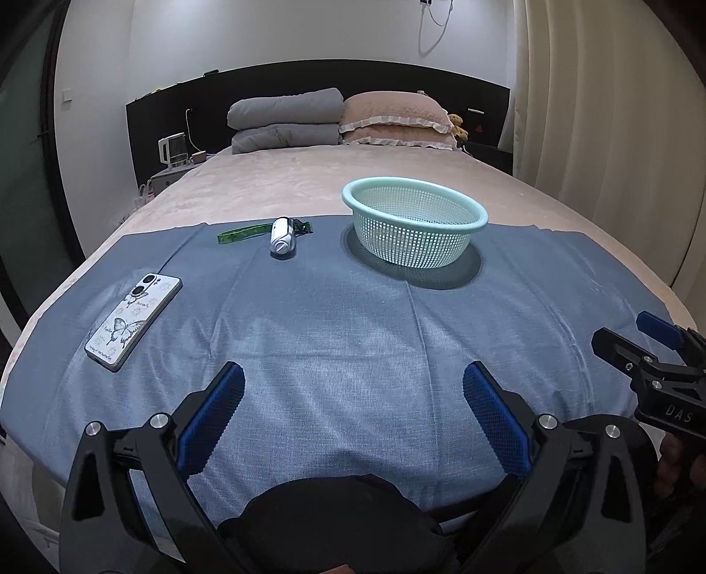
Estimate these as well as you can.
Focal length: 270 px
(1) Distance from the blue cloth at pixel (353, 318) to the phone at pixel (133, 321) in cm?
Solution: Roughly 26.6 cm.
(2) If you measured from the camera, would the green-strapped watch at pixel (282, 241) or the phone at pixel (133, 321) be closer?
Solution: The phone sits closer.
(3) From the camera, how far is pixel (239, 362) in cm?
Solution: Its depth is about 22.9 cm.
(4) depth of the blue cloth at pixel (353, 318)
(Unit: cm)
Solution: Estimated at 27.6 cm.
